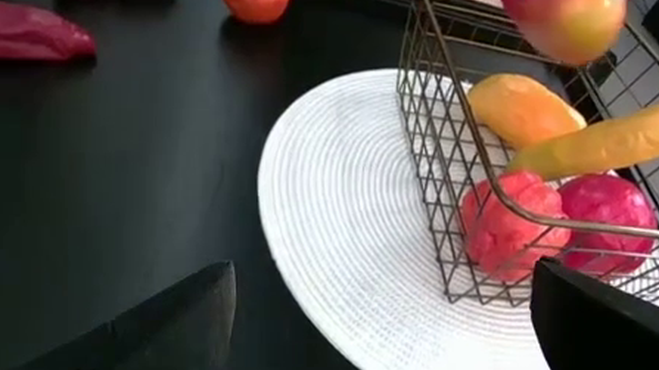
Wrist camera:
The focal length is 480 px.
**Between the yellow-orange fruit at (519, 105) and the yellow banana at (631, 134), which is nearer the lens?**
From the camera's viewpoint, the closer of the yellow banana at (631, 134) and the yellow-orange fruit at (519, 105) is the yellow banana.

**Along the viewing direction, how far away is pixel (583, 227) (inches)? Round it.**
From the lens, pixel (583, 227) is about 9 inches away.

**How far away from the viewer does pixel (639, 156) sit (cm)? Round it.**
From the viewpoint of this photo, pixel (639, 156) is 33 centimetres away.

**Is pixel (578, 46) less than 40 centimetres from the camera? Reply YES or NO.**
YES

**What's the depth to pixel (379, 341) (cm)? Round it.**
The distance from the camera to pixel (379, 341) is 30 centimetres.

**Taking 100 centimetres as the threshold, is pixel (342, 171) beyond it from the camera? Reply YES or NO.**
NO

